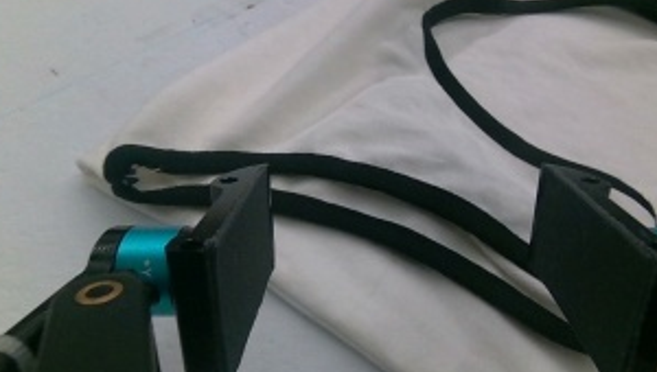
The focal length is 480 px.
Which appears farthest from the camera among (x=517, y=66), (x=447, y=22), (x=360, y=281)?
(x=447, y=22)

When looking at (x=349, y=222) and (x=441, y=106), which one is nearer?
(x=349, y=222)

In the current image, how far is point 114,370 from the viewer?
5.6 cm

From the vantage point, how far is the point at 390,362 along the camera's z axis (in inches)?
5.17

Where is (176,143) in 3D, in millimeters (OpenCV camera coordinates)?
(-55, -16, 178)

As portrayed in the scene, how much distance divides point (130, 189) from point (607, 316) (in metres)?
0.142

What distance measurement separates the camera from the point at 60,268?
14.8 centimetres

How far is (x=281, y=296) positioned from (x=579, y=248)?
3.41 inches

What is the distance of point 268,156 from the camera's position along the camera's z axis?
172 millimetres

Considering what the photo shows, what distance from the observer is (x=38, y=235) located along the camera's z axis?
0.155 m

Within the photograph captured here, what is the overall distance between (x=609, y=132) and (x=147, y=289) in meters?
0.193

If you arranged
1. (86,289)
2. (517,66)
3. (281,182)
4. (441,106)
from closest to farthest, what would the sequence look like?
(86,289) → (281,182) → (441,106) → (517,66)

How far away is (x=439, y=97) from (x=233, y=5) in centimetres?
12.0

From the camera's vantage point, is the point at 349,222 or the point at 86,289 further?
the point at 349,222

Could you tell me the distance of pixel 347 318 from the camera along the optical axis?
14.0cm

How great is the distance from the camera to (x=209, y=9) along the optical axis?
243mm

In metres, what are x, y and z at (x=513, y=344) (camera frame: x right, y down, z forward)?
(0.054, 0.047, 0.135)

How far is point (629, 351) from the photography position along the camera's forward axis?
0.072m

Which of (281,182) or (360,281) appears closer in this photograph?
(360,281)

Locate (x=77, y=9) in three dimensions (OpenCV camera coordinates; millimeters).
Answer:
(-120, -85, 238)

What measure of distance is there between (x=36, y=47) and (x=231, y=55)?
0.283 ft

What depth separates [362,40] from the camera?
0.702 ft

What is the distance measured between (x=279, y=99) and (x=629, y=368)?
158mm
